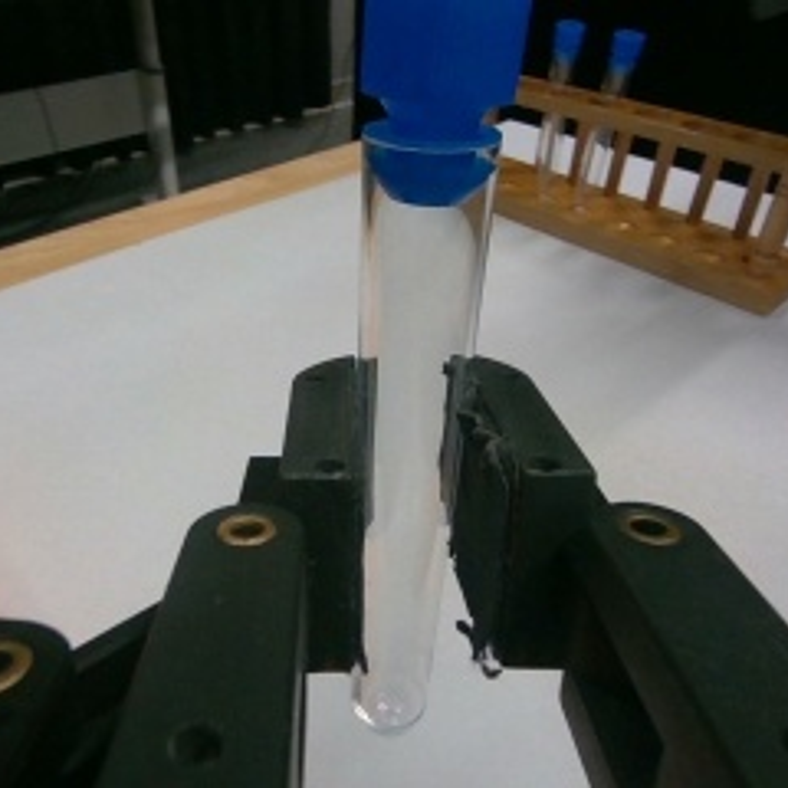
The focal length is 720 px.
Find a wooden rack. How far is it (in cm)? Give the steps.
Position in the image: (723, 261)
Edge pixels: (649, 269), (687, 116)
Size in the image = sqrt((687 - 649)^2 + (269 - 116)^2) = 158 px
Actual size: about 8.8 cm
Distance = focal length * actual size / size in the image = 720 * 8.8 / 158 = 40.1 cm
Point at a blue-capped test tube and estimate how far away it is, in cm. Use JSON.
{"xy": [441, 47], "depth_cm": 5.9}
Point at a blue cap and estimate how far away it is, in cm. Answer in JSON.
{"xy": [632, 41], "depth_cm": 40.3}
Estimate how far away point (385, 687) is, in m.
0.105
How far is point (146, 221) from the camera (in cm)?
54.4
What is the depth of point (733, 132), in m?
0.389
